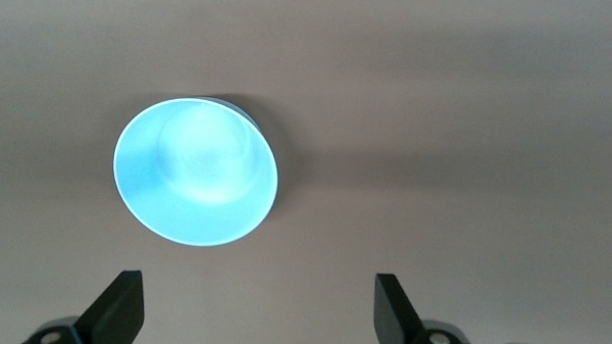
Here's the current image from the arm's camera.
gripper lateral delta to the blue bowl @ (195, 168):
Left by 6.5 cm
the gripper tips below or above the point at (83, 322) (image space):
Above
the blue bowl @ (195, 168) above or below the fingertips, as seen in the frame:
Above
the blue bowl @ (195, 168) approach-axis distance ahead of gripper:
17.1 cm
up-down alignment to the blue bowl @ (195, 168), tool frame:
Up by 1.5 cm
